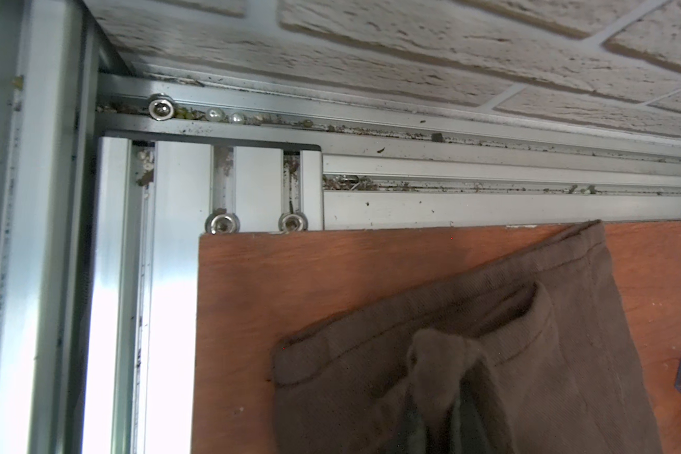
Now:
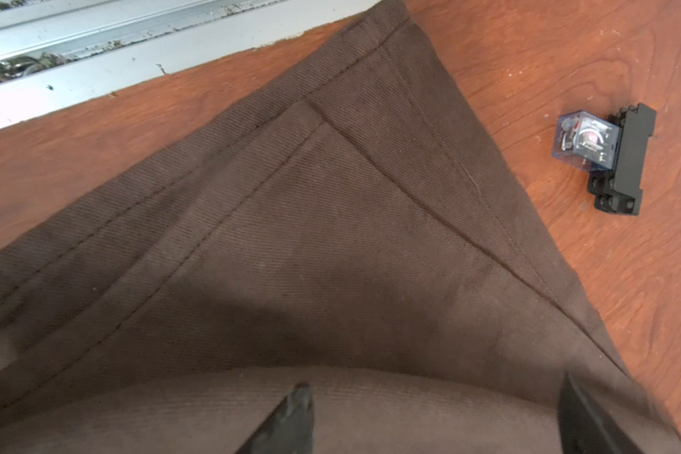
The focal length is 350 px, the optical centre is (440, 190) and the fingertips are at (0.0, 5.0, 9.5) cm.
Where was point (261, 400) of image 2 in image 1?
out of view
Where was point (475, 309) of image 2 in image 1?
out of view
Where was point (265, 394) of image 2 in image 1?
out of view
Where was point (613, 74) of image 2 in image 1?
out of view
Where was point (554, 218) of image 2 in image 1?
[670, 450]
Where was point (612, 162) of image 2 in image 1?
out of view
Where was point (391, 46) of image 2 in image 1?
[591, 257]
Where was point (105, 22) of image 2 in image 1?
[409, 171]
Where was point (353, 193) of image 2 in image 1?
[545, 367]
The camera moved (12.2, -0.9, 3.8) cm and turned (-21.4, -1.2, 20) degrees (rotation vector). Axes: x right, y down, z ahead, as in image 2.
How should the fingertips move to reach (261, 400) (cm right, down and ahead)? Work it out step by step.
Same point in image 1: out of view, so can't triangulate
Estimated depth ≈ 12.3 cm
Right of the camera ≈ -6.3 cm
Down from the camera ≈ 6.9 cm
Offset = (right, down, depth) - fingertips = (-6.3, 6.9, 12.3) - (0.0, 5.0, 9.5) = (-6.3, 1.9, 2.8) cm
Is that point where the fingertips would close? no
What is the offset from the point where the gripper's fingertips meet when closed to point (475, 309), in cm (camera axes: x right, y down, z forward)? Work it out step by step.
Same point in image 1: out of view, so can't triangulate
Estimated depth ≈ 20.8 cm
Right of the camera ≈ 2.1 cm
Down from the camera ≈ 6.6 cm
Offset = (right, down, depth) - fingertips = (2.1, 6.6, 20.8) - (0.0, 5.0, 9.5) = (2.1, 1.6, 11.3) cm
Is that point where the fingertips would close? no
